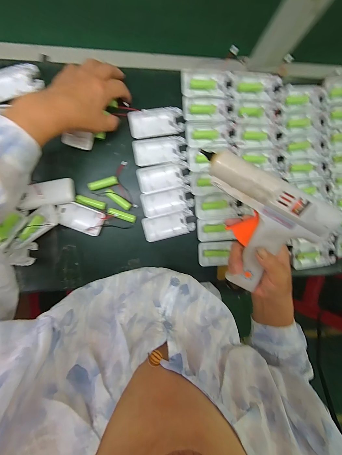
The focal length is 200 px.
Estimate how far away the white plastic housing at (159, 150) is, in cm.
37.2
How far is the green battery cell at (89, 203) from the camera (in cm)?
36.6
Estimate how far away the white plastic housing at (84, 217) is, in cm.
36.4
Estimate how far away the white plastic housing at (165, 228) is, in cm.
38.5
